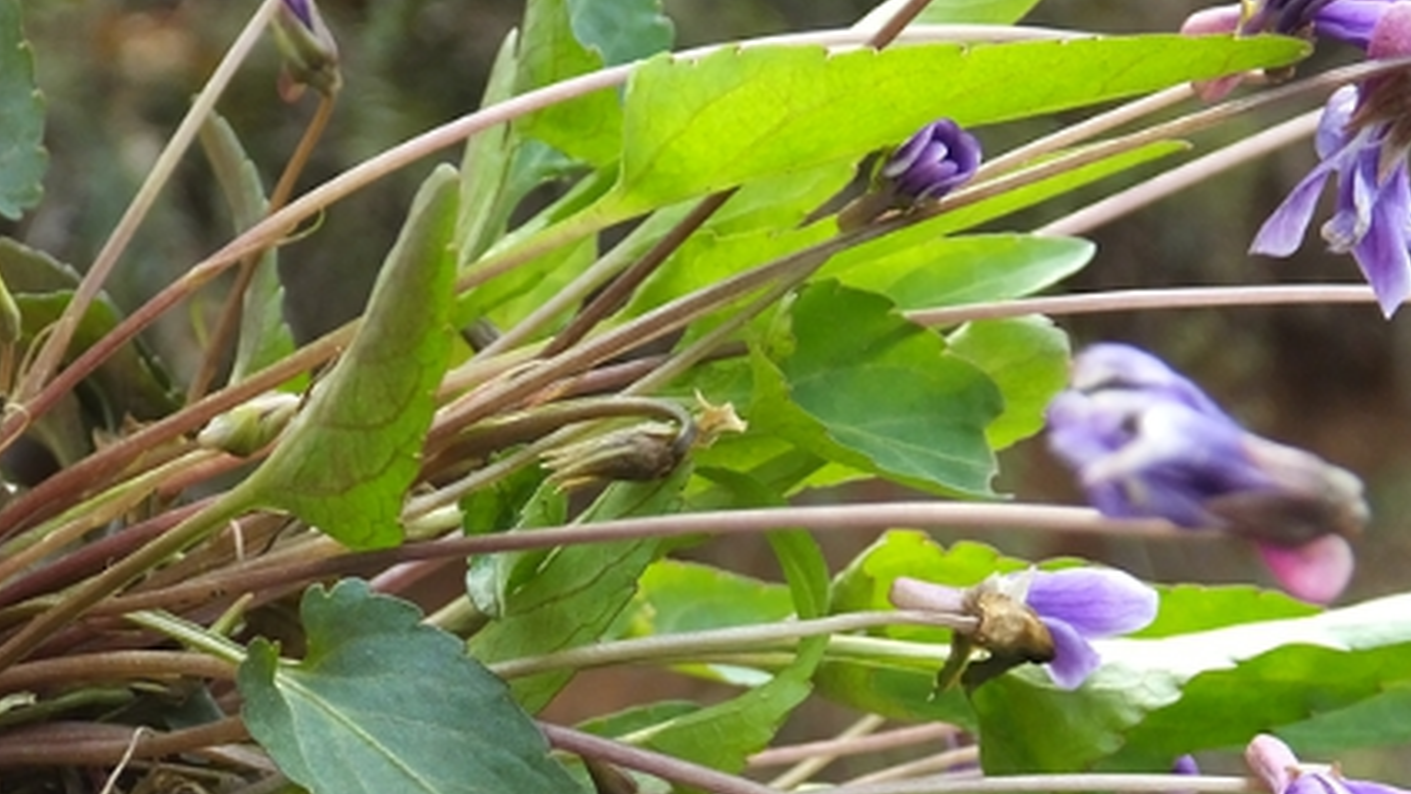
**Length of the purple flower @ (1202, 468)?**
roughly 2 cm

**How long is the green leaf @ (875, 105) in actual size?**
roughly 4 cm

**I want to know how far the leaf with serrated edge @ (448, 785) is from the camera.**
roughly 16 cm

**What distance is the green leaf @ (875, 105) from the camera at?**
roughly 16 cm

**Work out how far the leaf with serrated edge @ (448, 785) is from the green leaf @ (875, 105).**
roughly 5 cm

